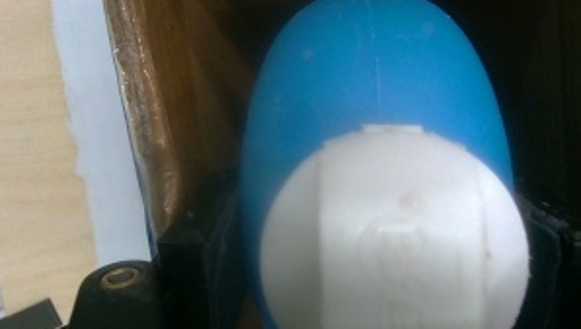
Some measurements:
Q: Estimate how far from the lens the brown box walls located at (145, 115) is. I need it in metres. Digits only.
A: 0.089
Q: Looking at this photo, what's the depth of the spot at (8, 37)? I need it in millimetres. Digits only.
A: 287
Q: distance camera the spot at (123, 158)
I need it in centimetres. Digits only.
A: 26.9
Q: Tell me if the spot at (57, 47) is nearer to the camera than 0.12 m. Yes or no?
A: No.
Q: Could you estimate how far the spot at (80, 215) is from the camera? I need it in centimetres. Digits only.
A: 28.4
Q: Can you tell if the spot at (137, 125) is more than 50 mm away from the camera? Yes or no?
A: Yes.
